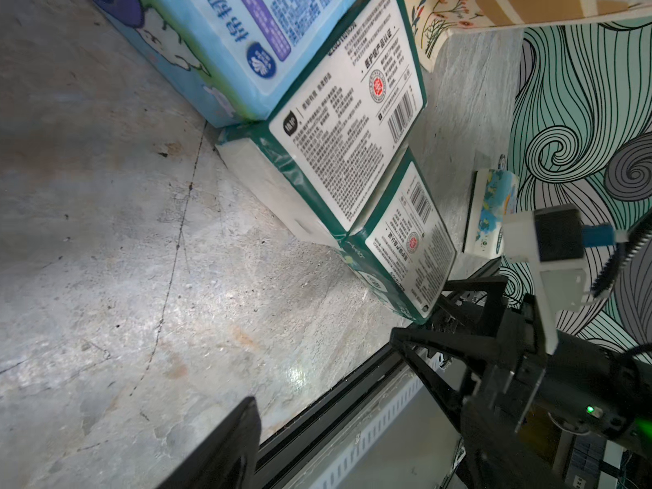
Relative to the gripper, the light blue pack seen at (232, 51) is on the left.
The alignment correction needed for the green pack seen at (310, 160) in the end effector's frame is 27 mm to the left and 62 mm up.
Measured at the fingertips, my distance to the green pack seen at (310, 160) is 112 mm.
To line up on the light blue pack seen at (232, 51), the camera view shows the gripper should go up.
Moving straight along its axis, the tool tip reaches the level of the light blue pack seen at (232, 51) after 71 mm.
